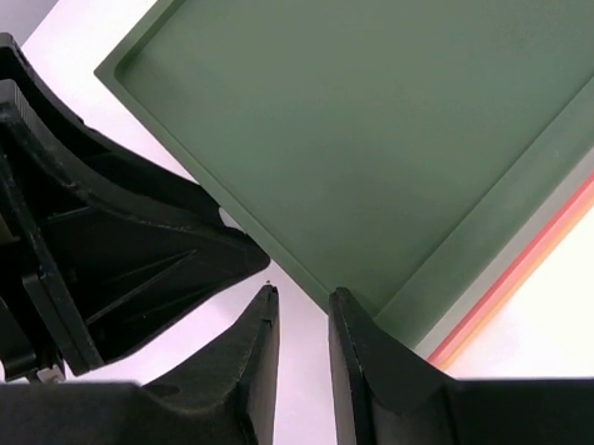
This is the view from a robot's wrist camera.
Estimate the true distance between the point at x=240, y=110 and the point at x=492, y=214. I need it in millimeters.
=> distance from the point at x=240, y=110 to the point at x=492, y=214 is roughly 101 millimeters
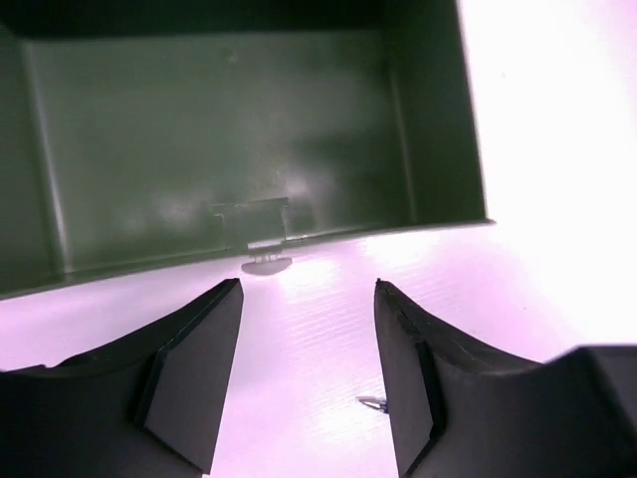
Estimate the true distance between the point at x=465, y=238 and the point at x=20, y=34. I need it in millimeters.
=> distance from the point at x=465, y=238 to the point at x=20, y=34 is roughly 362 millimeters
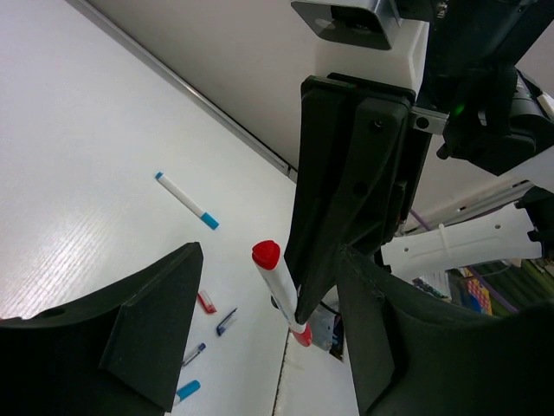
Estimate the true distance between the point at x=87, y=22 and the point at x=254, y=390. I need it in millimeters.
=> distance from the point at x=87, y=22 to the point at x=254, y=390 is roughly 639 millimeters
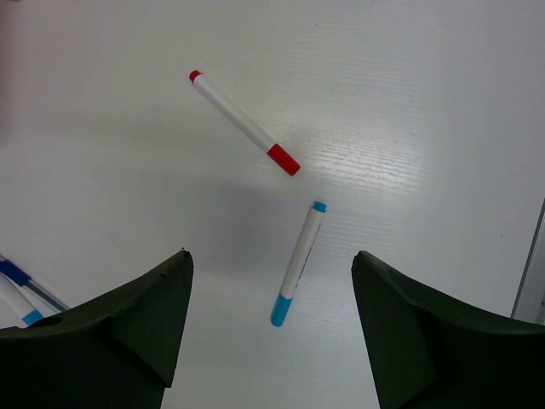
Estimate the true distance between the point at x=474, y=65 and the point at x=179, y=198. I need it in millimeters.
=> distance from the point at x=474, y=65 to the point at x=179, y=198 is roughly 277 millimeters
